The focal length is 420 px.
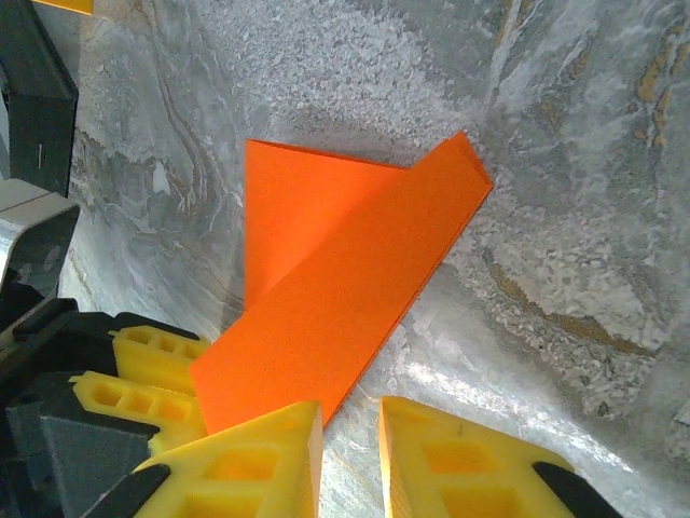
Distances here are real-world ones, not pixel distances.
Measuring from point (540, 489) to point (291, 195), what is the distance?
11.4 centimetres

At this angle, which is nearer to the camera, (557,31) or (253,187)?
(557,31)

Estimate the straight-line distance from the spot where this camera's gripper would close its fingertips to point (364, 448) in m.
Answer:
0.060

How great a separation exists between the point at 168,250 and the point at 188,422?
0.365 ft

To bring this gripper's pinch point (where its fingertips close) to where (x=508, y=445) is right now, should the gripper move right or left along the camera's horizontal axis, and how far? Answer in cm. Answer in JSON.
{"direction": "right", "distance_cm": 2.6}

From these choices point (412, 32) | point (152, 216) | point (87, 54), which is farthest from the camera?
point (87, 54)

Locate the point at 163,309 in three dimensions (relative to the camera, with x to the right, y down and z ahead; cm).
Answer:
(-10.9, 3.0, 25.1)

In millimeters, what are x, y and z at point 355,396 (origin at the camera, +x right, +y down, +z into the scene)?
(3, 47, 144)

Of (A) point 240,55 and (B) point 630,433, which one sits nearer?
(B) point 630,433

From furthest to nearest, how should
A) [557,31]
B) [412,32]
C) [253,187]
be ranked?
[253,187]
[412,32]
[557,31]

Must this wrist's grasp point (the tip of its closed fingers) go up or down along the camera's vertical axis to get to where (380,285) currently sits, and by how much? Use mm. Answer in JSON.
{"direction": "up", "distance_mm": 29}

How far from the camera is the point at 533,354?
9.9cm

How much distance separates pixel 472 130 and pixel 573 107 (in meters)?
0.023

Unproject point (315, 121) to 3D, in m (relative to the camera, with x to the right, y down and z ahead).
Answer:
(-0.010, -0.046, 0.139)

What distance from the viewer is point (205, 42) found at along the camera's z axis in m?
0.179

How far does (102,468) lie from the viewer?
0.462 feet

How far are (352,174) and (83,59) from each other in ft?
0.883

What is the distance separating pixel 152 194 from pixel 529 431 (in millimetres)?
221

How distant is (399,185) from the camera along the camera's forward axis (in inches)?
4.42

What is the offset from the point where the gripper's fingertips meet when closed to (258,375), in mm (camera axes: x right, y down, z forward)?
(-27, -1, 30)

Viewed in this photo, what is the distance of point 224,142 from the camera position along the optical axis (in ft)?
0.587

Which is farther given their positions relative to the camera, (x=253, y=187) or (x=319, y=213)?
(x=253, y=187)

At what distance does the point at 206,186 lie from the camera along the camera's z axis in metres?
0.195

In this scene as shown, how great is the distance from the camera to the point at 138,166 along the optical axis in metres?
0.247

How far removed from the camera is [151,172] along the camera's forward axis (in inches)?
9.24

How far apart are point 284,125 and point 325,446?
120 millimetres

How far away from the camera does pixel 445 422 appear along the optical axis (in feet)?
0.253
